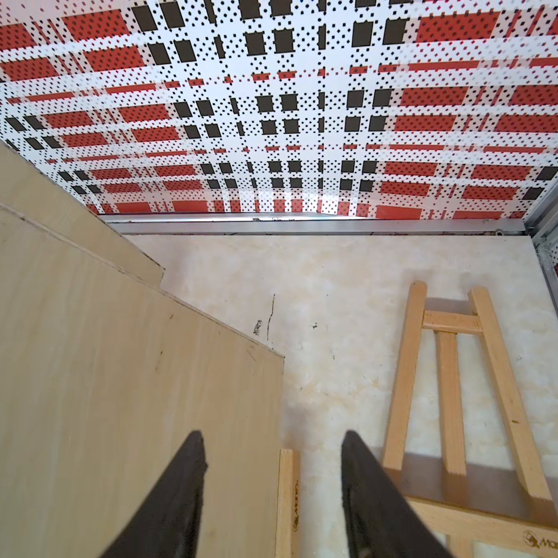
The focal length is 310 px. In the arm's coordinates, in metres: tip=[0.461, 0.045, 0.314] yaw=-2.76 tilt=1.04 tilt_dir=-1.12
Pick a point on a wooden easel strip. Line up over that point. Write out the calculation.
Wooden easel strip: at (401, 400)
Going straight down, the gripper lands at: (297, 478)
Offset right in the picture ≈ 0.118 m
Offset up in the picture ≈ 0.071 m
Picture right, in the arm's axes = (cos(yaw), sin(yaw)) = (cos(-2.76), sin(-2.76)) = (-0.928, -0.372)
Picture up, in the arm's axes = (-sin(yaw), cos(yaw)) = (0.372, -0.928)
Move = offset right * picture right + offset up * picture up = 0.118 * (-0.928, -0.372) + 0.071 * (0.372, -0.928) = (-0.083, -0.110) m
Target = tip + move = (0.461, 0.045) + (-0.083, -0.110) = (0.378, -0.065) m
Length of the move = sqrt((-0.083)^2 + (-0.110)^2) = 0.138 m
Lined up already (within 0.02 m)? 0.138 >= 0.02, so no
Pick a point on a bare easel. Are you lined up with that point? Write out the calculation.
Bare easel: at (538, 535)
Going straight down, the gripper lands at: (297, 478)
Offset right in the picture ≈ 0.201 m
Offset up in the picture ≈ -0.039 m
Picture right, in the arm's axes = (cos(yaw), sin(yaw)) = (cos(-2.76), sin(-2.76)) = (-0.928, -0.372)
Picture up, in the arm's axes = (-sin(yaw), cos(yaw)) = (0.372, -0.928)
Move = offset right * picture right + offset up * picture up = 0.201 * (-0.928, -0.372) + (-0.039) * (0.372, -0.928) = (-0.201, -0.039) m
Target = tip + move = (0.461, 0.045) + (-0.201, -0.039) = (0.260, 0.006) m
Length of the move = sqrt((-0.201)^2 + (-0.039)^2) = 0.205 m
Lined up (within 0.02 m)? 0.205 >= 0.02, so no
